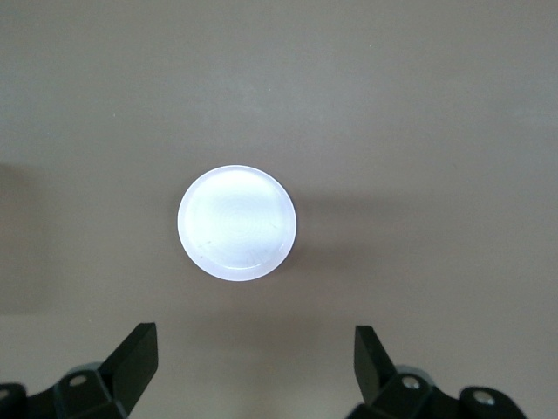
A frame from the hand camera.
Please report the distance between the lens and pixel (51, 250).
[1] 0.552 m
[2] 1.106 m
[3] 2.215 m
1

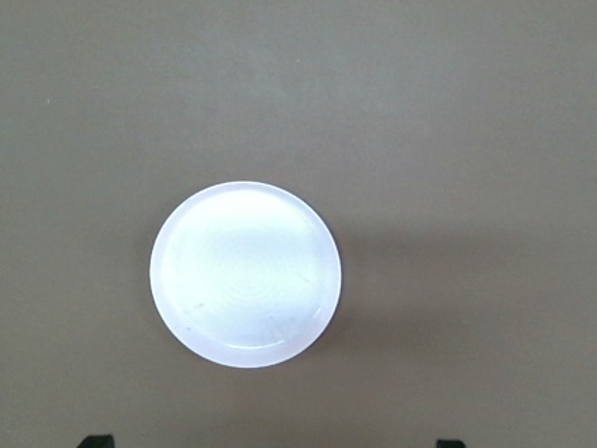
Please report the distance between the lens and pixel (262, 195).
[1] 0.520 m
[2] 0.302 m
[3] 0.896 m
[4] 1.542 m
1

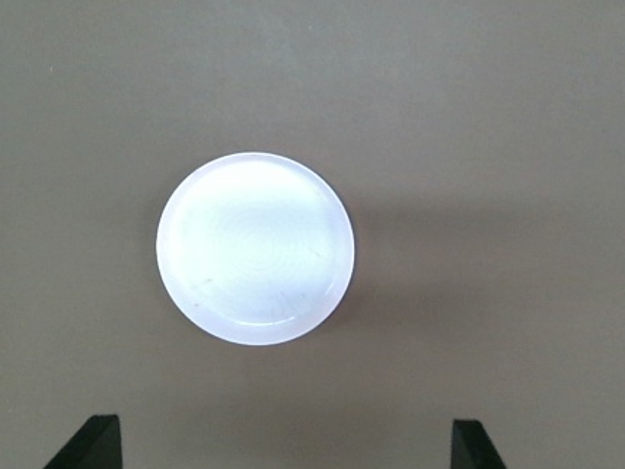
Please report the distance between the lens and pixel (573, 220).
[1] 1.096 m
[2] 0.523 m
2

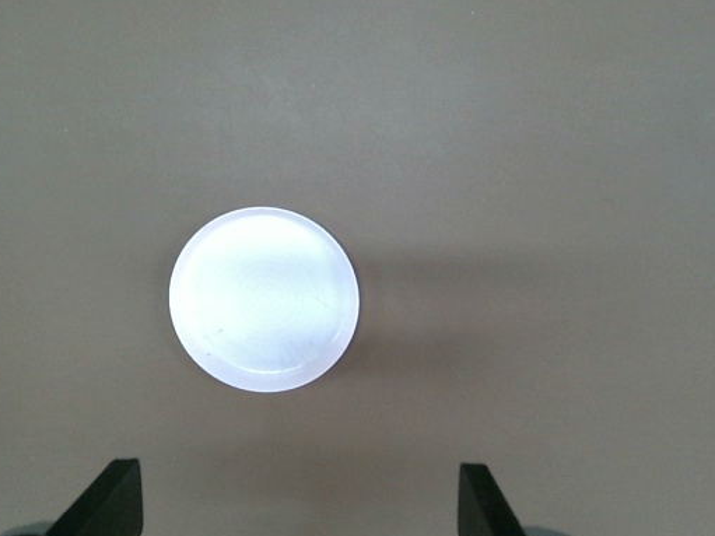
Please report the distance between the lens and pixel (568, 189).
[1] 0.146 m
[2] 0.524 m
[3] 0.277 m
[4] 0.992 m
2

